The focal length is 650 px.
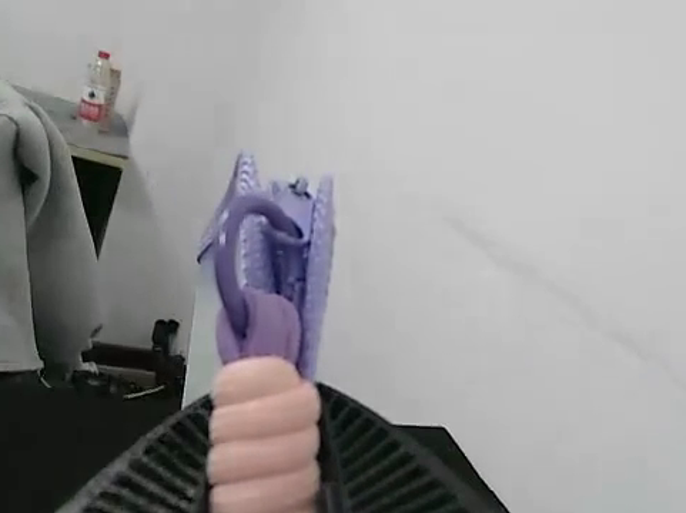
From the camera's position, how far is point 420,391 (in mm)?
761

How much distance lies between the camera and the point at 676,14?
1.779 feet

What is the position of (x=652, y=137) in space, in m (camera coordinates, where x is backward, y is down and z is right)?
(-0.538, -0.096, 0.250)

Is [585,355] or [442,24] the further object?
[442,24]

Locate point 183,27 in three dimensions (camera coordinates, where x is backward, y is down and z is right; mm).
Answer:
(-1740, -610, -427)

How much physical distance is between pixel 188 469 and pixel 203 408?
1.6 cm

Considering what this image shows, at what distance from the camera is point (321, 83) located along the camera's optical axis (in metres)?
1.10

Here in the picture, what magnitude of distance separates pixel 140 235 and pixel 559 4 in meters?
1.36

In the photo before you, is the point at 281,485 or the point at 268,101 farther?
the point at 268,101

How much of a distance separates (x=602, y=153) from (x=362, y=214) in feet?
1.30

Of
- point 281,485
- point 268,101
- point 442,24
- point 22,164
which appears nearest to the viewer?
point 281,485

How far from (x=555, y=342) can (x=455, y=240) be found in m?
0.19

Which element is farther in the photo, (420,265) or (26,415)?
(420,265)

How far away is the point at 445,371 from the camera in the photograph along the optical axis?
2.381 ft

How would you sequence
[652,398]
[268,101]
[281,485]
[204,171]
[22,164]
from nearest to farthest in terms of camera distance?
[281,485] < [652,398] < [22,164] < [268,101] < [204,171]

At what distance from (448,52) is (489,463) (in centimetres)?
49.6

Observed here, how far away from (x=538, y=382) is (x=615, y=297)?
4.53 inches

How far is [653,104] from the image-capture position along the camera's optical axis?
544mm

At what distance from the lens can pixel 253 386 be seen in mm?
108

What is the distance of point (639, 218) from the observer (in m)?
0.54

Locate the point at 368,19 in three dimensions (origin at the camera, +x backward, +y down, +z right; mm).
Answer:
(-1011, -364, 39)

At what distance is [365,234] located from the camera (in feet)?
2.99

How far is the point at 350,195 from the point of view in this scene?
96.2 centimetres
